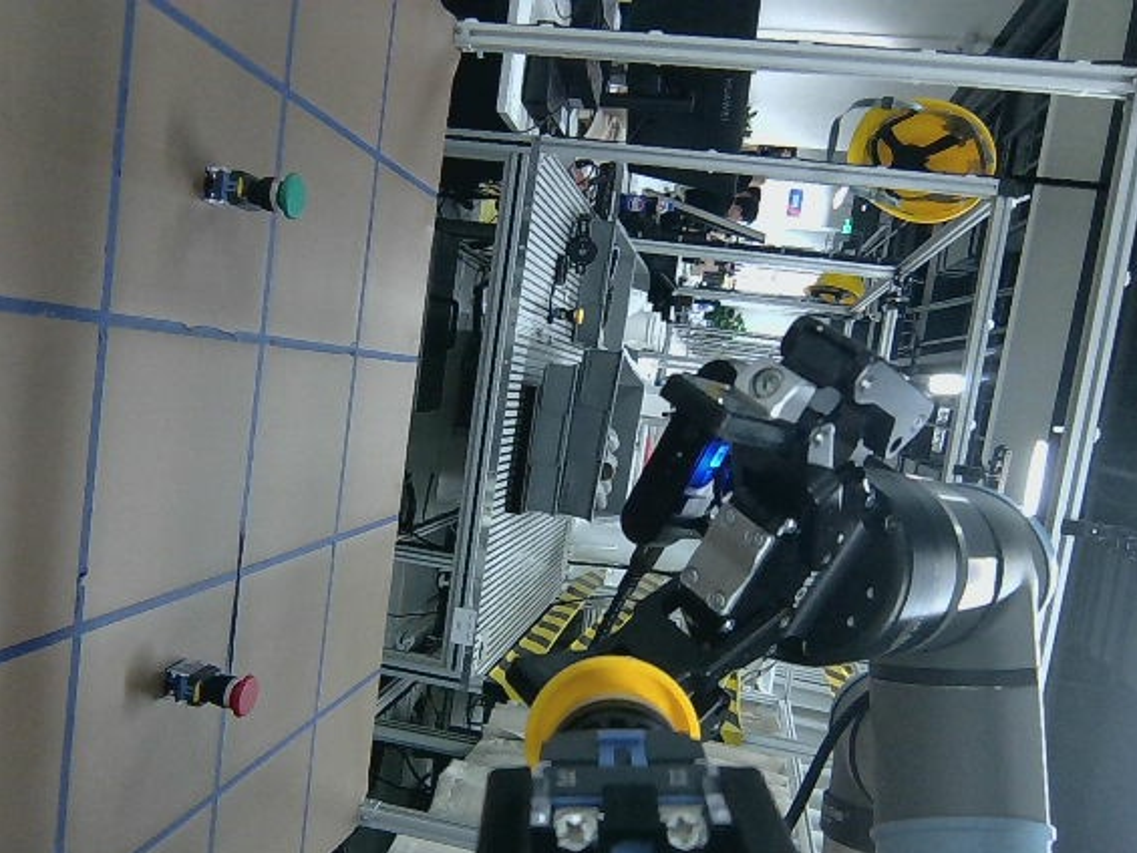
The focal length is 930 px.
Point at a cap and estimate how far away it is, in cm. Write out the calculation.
Pixel: (610, 705)
Endpoints: (527, 719), (684, 692)
Apparent span = sqrt((684 - 527)^2 + (719 - 692)^2) = 159 px
True span ≈ 3.4 cm
Distance = focal length * true span / apparent span = 930 * 3.4 / 159 = 19.9 cm
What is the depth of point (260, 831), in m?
1.11
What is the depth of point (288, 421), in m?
1.01
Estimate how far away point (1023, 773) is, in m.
0.40
